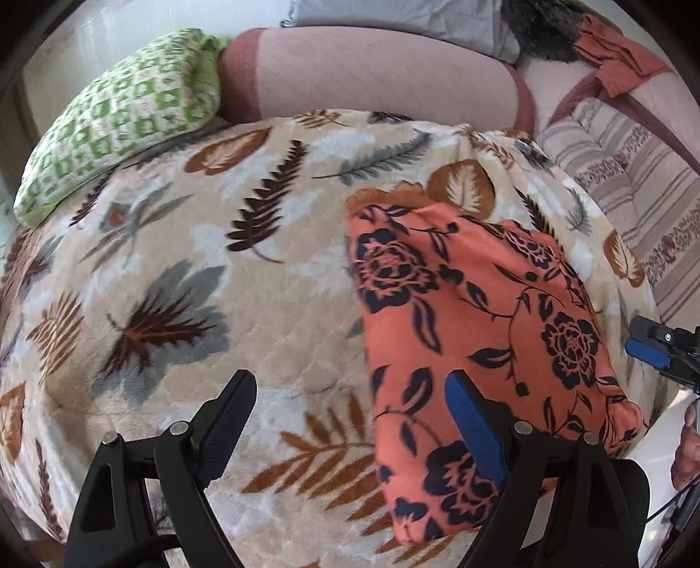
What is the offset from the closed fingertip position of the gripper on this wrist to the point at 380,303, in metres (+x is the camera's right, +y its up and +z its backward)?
(0.021, 0.033, -0.044)

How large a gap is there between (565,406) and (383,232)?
194mm

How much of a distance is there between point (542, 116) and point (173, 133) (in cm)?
90.8

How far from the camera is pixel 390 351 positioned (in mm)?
154

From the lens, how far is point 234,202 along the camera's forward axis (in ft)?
0.935

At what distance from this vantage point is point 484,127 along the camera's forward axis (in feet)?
1.652

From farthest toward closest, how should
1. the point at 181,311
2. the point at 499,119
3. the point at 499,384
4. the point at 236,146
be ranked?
1. the point at 499,119
2. the point at 236,146
3. the point at 181,311
4. the point at 499,384

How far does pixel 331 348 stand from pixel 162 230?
24.5 centimetres

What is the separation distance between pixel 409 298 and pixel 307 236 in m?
0.140

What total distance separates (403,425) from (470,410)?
2.19 inches

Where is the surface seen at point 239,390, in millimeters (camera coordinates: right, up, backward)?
(-44, -36, -98)

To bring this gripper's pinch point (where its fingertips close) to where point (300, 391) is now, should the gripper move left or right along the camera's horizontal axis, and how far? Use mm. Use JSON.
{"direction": "left", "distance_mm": 34}

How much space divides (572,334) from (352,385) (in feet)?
0.616

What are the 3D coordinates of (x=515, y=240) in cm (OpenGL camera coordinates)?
(16.6, 6.1, -22.6)

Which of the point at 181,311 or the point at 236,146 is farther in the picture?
the point at 236,146

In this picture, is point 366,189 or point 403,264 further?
point 366,189

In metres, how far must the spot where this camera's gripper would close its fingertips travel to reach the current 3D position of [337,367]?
0.067

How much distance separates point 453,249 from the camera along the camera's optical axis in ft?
0.705

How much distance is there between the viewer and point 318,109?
17.47 inches

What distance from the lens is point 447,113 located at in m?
0.474

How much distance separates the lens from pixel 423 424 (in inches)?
5.11

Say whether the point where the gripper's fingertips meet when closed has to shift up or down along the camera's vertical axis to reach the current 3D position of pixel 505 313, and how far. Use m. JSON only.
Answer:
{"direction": "up", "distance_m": 0.025}

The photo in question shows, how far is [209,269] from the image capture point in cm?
23.4

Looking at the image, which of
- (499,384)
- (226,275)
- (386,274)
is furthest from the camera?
(226,275)

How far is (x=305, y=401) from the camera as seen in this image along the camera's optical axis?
0.178 meters

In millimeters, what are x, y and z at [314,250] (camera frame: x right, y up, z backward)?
(-33, 49, -255)
